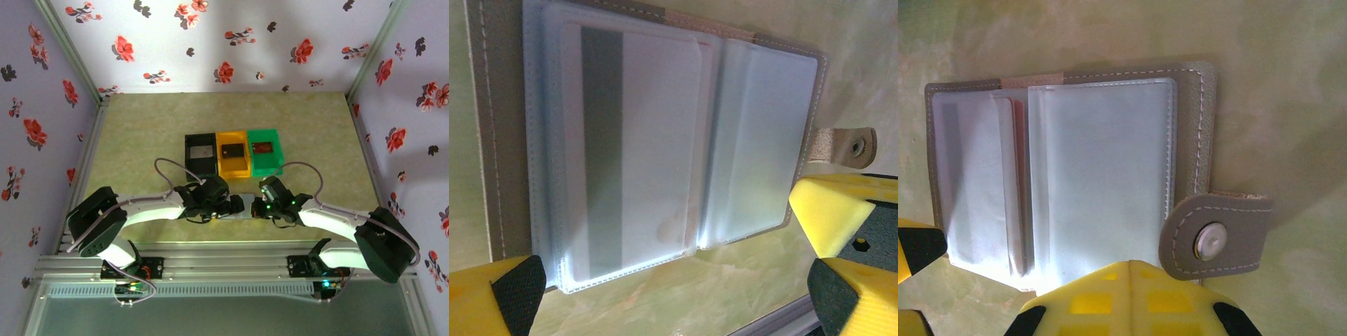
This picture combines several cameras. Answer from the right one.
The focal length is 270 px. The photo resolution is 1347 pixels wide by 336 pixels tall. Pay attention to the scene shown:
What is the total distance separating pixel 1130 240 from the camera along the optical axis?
100 millimetres

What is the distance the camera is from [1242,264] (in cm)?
7.4

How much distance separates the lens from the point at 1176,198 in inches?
3.63

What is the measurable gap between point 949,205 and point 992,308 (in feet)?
0.22

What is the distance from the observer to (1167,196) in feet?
0.30

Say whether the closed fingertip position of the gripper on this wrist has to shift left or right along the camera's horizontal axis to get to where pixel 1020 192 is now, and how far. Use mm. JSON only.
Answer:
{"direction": "left", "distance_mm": 48}

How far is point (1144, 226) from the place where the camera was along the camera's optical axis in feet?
0.32

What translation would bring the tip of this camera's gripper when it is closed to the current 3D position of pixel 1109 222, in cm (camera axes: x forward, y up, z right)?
(1.0, 1.6, -0.7)

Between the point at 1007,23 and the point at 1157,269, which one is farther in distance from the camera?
the point at 1007,23

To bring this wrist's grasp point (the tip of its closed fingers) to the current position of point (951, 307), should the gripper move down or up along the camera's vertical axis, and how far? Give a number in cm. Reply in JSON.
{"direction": "down", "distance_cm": 5.6}

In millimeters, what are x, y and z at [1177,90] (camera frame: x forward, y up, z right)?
(92, 27, 18)

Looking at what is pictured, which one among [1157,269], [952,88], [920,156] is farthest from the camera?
[920,156]

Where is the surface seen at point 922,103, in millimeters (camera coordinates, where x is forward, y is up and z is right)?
(171, 41, -128)

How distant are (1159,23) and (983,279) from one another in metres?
0.16

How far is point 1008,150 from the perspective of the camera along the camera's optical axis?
0.12m

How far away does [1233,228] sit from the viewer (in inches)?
2.69

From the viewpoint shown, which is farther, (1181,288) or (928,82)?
(928,82)

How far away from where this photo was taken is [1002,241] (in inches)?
5.13

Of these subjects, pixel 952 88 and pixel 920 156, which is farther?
pixel 920 156

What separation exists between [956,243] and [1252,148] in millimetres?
154

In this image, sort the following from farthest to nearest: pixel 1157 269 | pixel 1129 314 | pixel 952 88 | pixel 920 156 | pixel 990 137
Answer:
pixel 920 156 → pixel 952 88 → pixel 990 137 → pixel 1157 269 → pixel 1129 314

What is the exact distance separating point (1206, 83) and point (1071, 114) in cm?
5.1

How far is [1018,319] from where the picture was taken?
0.06m

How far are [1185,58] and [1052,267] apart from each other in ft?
0.33

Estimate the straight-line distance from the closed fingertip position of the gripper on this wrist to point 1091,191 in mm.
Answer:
34

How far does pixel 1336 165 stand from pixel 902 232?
197 millimetres

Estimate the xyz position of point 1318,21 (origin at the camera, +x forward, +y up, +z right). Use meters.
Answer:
(0.075, 0.040, 0.053)
